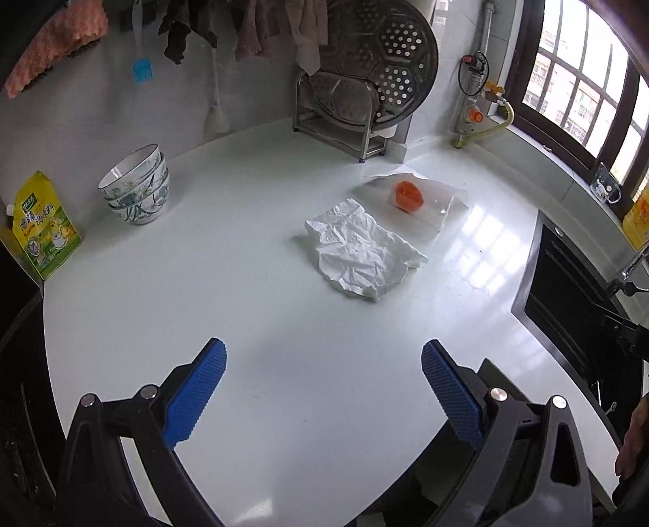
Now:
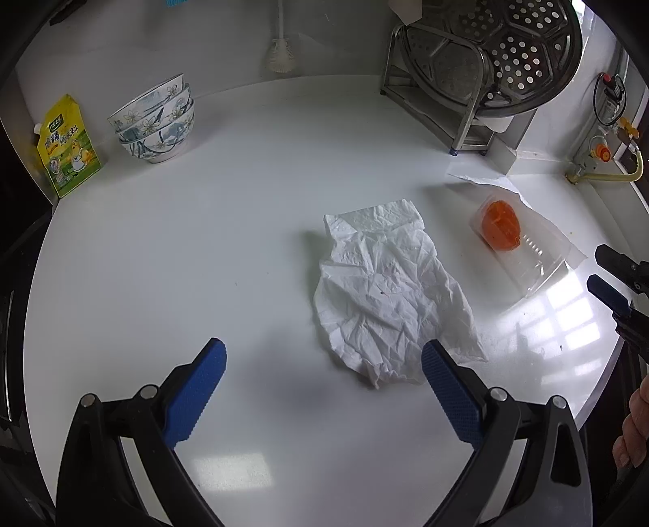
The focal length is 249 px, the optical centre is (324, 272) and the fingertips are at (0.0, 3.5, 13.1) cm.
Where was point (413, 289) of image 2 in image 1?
[371, 244]
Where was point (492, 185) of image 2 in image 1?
[394, 174]
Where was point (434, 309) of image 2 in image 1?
[387, 250]
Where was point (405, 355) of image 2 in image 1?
[383, 277]
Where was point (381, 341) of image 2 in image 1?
[367, 275]
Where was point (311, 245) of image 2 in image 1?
[300, 242]
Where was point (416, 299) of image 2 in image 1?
[375, 248]
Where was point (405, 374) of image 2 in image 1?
[388, 283]
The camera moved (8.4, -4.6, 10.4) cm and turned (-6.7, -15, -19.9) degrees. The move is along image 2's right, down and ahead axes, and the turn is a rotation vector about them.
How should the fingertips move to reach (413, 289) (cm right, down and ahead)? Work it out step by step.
Match in image 1: (371, 244)
Lens distortion: small
Corrected for the turn = (371, 244) rotated by (6.7, 15, 19.9) degrees = (457, 242)
Disparity in y = 242 − 289 = -47 px
Pixels from centre = 242 − 272 = -30 px
Depth = (focal length × move down − pixels from centre × move ahead) ÷ disparity = (249 × (-4.6) − (-30) × 10.4) ÷ (-47) = (-1145.4 − (-312)) ÷ (-47) = -833.4 ÷ (-47) = 17.7 cm
Right of the camera ≈ 6.7 cm
Down from the camera ≈ 1.3 cm
From the fingertips = (right, down, depth) − fingertips = (6.7, 1.3, 17.7) − (0.0, 3.5, 13.1) = (6.7, -2.2, 4.6) cm
Between the fingers? no
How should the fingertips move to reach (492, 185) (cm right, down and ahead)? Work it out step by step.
Match in image 1: (394, 174)
Lens distortion: too large to triangulate
Depth ≈ 18.2 cm
Right of the camera ≈ 15.5 cm
Down from the camera ≈ -8.0 cm
From the fingertips = (right, down, depth) − fingertips = (15.5, -8.0, 18.2) − (0.0, 3.5, 13.1) = (15.5, -11.5, 5.1) cm
Between the fingers? no
